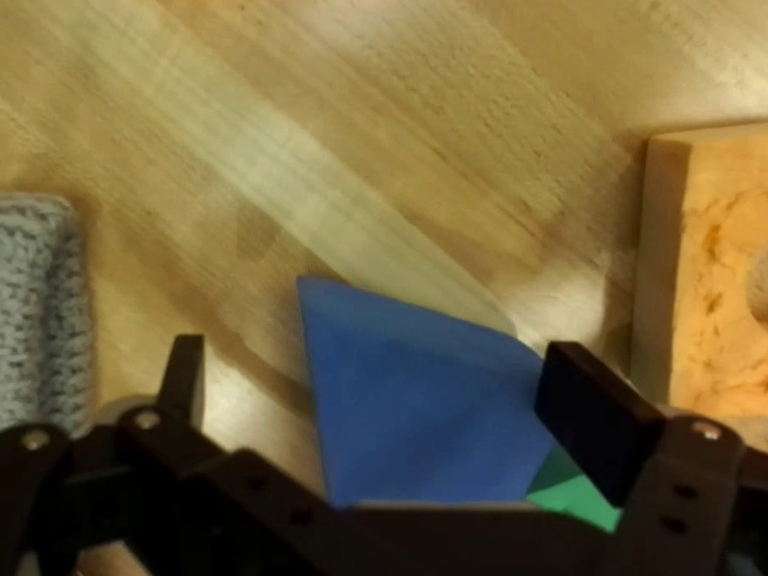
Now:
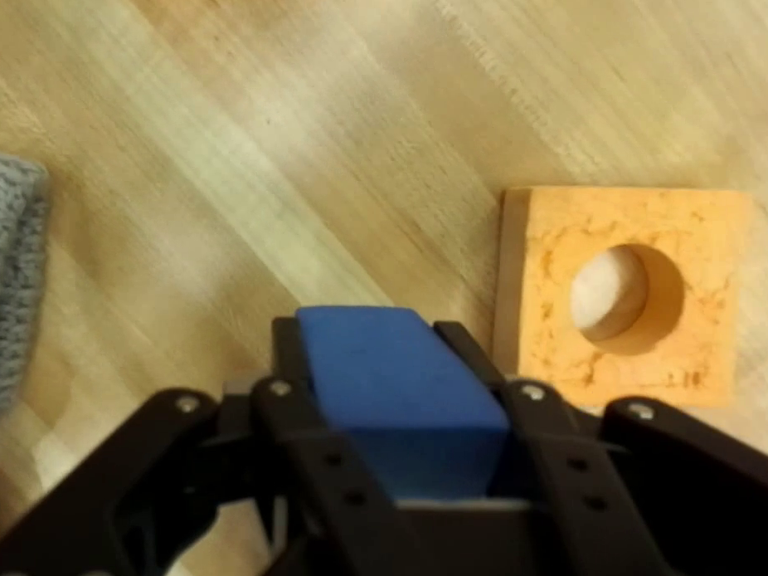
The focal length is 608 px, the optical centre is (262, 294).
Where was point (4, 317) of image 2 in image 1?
[57, 370]
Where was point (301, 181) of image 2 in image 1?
[370, 169]
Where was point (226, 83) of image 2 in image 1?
[262, 61]
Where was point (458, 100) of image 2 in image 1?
[572, 30]
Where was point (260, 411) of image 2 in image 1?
on the gripper
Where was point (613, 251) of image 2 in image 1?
out of view
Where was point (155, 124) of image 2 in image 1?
[185, 125]
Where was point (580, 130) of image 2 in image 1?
[756, 43]
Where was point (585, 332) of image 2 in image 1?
[765, 314]
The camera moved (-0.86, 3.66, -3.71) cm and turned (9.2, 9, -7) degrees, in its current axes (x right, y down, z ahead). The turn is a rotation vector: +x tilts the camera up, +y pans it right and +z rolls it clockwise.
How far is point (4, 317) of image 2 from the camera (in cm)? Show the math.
Same point in image 1: (57, 370)
Lens distortion: small
Corrected for the turn = (57, 370) rotated by (-9.2, -9, 7) degrees = (-80, 446)
Disparity in y = 446 - 317 = 129 px
Pixels from centre = 446 - 294 = 152 px
Depth = (focal length * move down - pixels from centre * move ahead) / disparity = (608 * 3.66 - 152 * (-3.71)) / 129 = (2225.28 - (-563.92)) / 129 = 2789.2 / 129 = 21.6 cm
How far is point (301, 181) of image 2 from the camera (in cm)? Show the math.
Same point in image 1: (370, 169)
Lens distortion: small
Corrected for the turn = (370, 169) rotated by (-9.2, -9, 7) degrees = (280, 277)
Disparity in y = 277 - 181 = 96 px
Pixels from centre = 277 - 294 = -17 px
Depth = (focal length * move down - pixels from centre * move ahead) / disparity = (608 * 3.66 - (-17) * (-3.71)) / 96 = (2225.28 - 63.07) / 96 = 2162.21 / 96 = 22.5 cm
